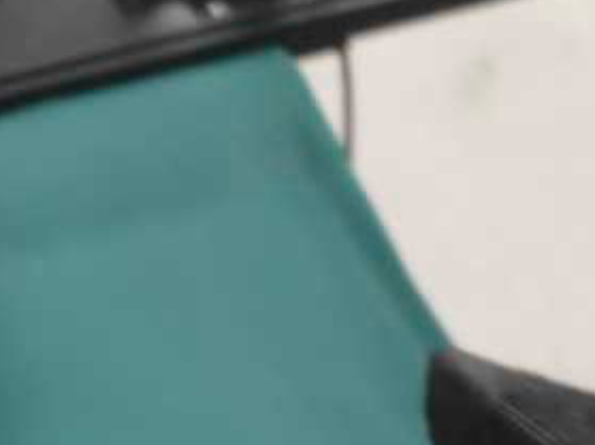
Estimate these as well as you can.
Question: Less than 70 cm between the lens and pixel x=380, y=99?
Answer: No

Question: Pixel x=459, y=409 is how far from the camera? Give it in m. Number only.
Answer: 0.151

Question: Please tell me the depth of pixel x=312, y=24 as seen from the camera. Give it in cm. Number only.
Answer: 67.3

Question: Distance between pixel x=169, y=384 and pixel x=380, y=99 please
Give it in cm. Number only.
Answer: 83.9

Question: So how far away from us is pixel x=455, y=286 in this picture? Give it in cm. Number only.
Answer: 112.0

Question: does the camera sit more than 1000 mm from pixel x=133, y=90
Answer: No

